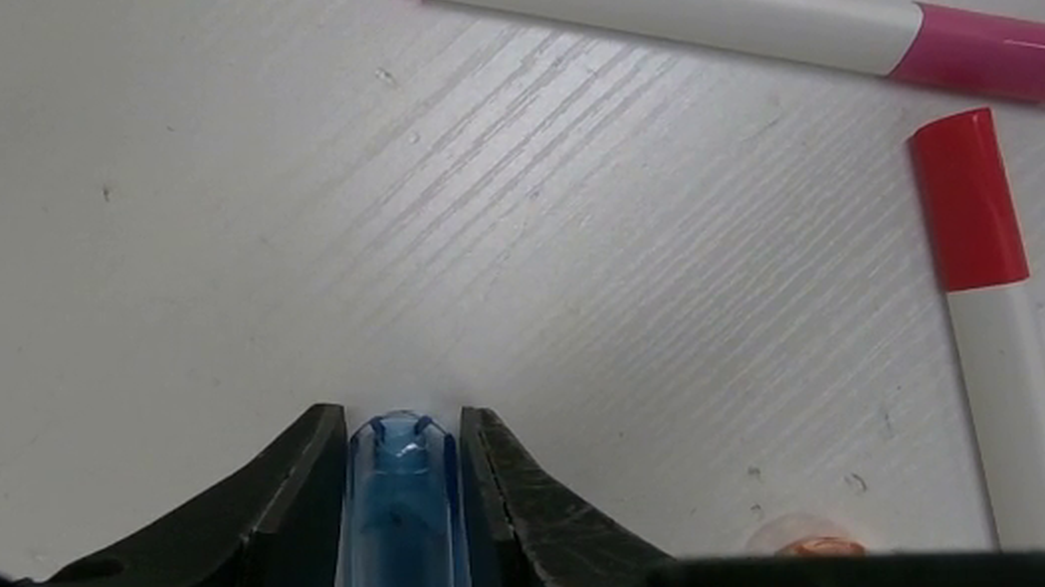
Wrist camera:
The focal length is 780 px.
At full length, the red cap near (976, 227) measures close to 0.031 m.
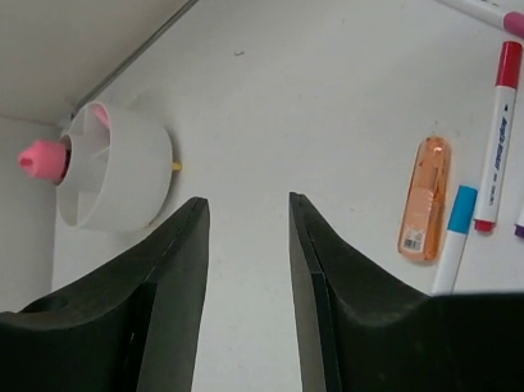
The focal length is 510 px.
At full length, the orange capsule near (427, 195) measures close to 0.086 m.
